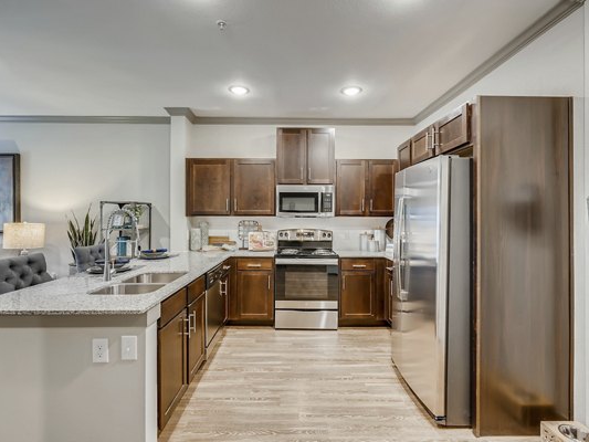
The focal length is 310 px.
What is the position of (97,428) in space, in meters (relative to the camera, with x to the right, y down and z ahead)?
(-1.08, 1.14, 1.72)

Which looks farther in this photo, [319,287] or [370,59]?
[319,287]

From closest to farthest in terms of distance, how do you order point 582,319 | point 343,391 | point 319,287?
point 582,319 < point 343,391 < point 319,287

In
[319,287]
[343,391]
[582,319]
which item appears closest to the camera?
[582,319]

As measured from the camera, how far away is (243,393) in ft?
8.18

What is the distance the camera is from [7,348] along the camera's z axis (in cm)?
170

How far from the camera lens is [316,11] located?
212 centimetres

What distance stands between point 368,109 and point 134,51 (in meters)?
2.75

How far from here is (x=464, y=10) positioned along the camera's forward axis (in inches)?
82.0

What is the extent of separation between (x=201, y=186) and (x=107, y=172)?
1505mm

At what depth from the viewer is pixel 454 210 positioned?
2.12 metres

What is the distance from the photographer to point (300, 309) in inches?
153

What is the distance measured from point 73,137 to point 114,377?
411 cm

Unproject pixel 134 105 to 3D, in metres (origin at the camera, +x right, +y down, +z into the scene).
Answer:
(-2.05, -1.48, 4.01)

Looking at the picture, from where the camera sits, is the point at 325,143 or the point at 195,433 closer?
the point at 195,433

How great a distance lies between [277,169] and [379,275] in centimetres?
189

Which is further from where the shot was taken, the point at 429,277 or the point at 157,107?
the point at 157,107

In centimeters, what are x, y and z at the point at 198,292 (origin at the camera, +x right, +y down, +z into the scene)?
(-83, 62, 270)

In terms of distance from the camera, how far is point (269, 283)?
394 cm

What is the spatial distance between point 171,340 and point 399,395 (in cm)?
182

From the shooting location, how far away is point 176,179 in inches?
164

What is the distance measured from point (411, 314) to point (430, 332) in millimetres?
282

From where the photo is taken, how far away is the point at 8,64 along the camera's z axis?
9.55 ft
